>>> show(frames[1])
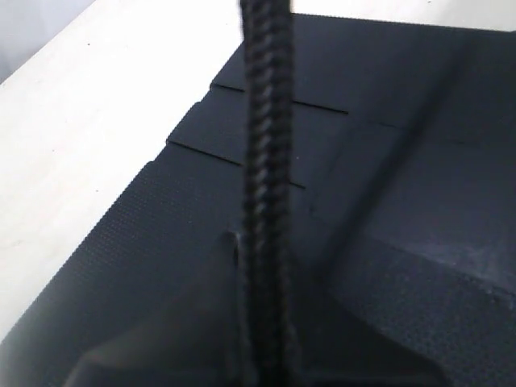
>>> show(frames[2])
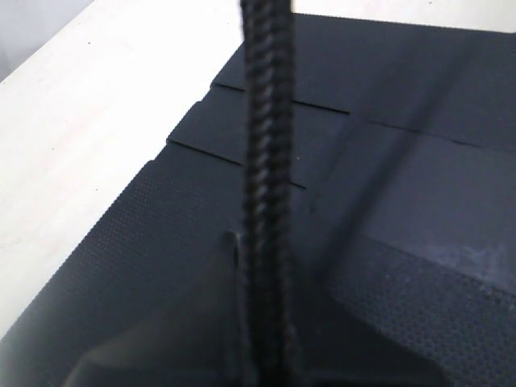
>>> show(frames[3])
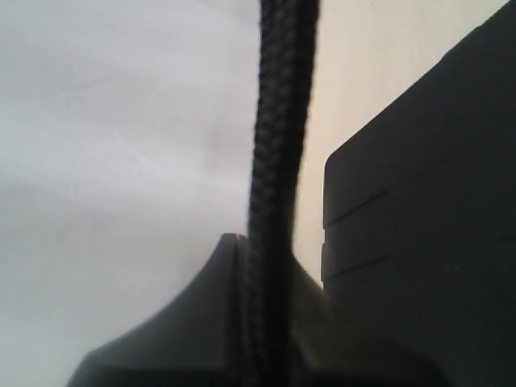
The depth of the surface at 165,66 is 21 inches.
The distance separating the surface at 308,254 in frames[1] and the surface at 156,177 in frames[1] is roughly 3 inches.
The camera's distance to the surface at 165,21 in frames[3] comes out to 22 inches.
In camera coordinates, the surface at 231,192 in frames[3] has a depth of 20 inches.
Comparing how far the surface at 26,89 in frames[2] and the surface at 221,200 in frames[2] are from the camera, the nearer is the surface at 221,200 in frames[2].
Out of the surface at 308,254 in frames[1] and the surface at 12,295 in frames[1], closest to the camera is the surface at 308,254 in frames[1].
